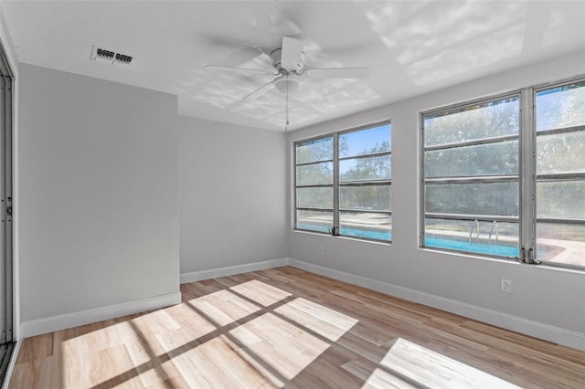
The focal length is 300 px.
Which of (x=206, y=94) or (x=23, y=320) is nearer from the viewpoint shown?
(x=23, y=320)

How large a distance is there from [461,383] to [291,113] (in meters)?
3.70

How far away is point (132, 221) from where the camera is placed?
339cm

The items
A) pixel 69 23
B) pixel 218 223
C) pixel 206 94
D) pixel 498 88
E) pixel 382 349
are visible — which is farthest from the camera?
pixel 218 223

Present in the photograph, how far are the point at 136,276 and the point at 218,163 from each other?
2151 mm

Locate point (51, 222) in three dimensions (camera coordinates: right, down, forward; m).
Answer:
(-2.34, 0.27, 2.93)

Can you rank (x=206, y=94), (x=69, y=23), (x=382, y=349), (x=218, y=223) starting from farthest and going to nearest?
(x=218, y=223) → (x=206, y=94) → (x=382, y=349) → (x=69, y=23)

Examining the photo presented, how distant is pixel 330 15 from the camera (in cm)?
204

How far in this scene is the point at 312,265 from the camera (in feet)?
17.1

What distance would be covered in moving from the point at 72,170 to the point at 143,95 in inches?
44.2

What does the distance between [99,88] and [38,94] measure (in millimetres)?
522

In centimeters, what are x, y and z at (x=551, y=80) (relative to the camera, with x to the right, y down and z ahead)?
(236, -103, 274)

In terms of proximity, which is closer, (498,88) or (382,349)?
(382,349)

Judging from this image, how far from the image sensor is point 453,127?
3.50 metres

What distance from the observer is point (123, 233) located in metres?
3.33

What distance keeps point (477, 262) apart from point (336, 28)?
271 centimetres

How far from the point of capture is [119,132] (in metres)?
3.33

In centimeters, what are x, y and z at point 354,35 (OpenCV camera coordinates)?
(47, -121, 229)

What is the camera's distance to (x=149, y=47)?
2512mm

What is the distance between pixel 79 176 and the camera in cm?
309

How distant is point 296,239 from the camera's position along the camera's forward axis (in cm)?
561

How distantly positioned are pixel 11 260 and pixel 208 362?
6.22ft

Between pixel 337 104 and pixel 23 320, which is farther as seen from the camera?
pixel 337 104
